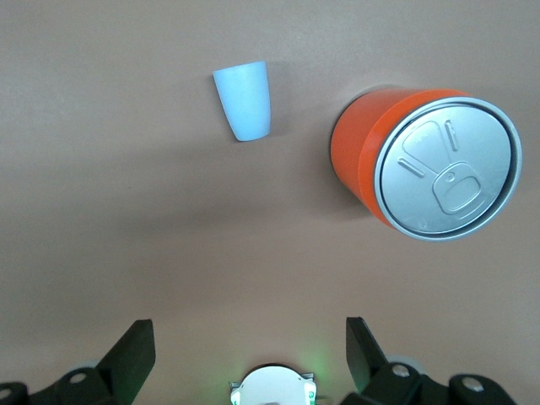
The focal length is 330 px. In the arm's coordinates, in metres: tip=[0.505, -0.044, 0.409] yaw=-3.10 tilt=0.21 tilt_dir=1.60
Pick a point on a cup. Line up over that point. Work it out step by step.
Cup: pixel (242, 83)
Spot straight below the gripper: (263, 161)
Error right in the picture ≈ -0.025 m
Error up in the picture ≈ 0.124 m
Picture right, in the arm's axes = (cos(yaw), sin(yaw)) = (cos(-3.10), sin(-3.10)) = (-0.999, -0.042)
Picture up, in the arm's axes = (-sin(yaw), cos(yaw)) = (0.042, -0.999)
Move = error right × picture right + error up × picture up = -0.025 × (-0.999, -0.042) + 0.124 × (0.042, -0.999) = (0.030, -0.123) m
Target = tip + move = (0.505, -0.044) + (0.030, -0.123) = (0.535, -0.167) m
Distance to move = √(0.030² + (-0.123)²) = 0.127 m
Lined up before the move (within 0.02 m)? 0.127 ≥ 0.02, so no
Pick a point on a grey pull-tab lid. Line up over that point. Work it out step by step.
Grey pull-tab lid: pixel (449, 168)
Spot straight below the gripper: (263, 161)
Error right in the picture ≈ 0.208 m
Error up in the picture ≈ 0.030 m, ignoring height (the point only appears below the landing spot because of the viewpoint)
Picture right, in the arm's axes = (cos(yaw), sin(yaw)) = (cos(-3.10), sin(-3.10)) = (-0.999, -0.042)
Picture up, in the arm's axes = (-sin(yaw), cos(yaw)) = (0.042, -0.999)
Move = error right × picture right + error up × picture up = 0.208 × (-0.999, -0.042) + 0.030 × (0.042, -0.999) = (-0.207, -0.039) m
Target = tip + move = (0.505, -0.044) + (-0.207, -0.039) = (0.298, -0.083) m
Distance to move = √((-0.207)² + (-0.039)²) = 0.211 m
Lined up before the move (within 0.02 m)? 0.211 ≥ 0.02, so no
